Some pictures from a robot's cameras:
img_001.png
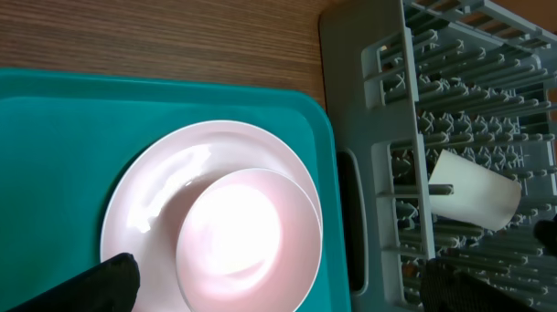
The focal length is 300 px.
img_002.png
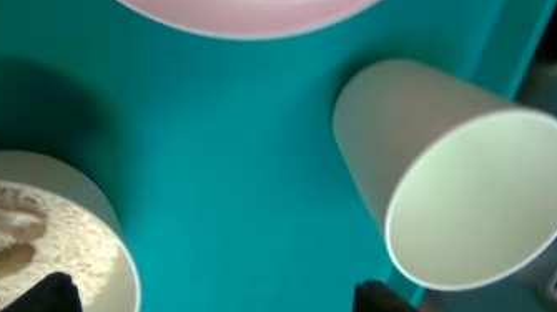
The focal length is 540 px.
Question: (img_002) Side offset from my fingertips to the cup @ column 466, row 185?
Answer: 107 mm right

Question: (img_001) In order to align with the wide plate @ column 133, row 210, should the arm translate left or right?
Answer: Left

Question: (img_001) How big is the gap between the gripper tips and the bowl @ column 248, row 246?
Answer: Approx. 171 mm

